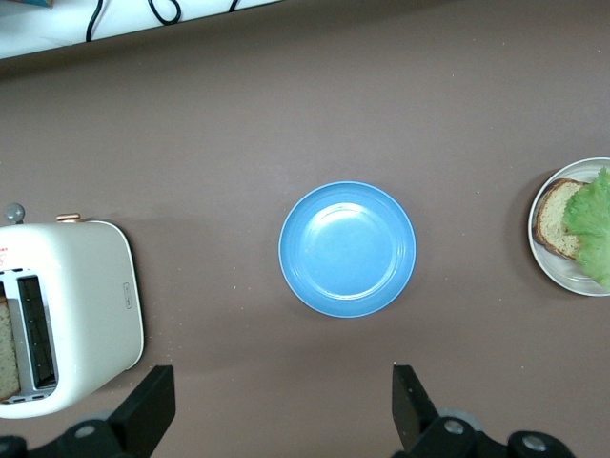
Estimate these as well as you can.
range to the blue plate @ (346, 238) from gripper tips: 15.7 inches
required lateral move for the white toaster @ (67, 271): Left
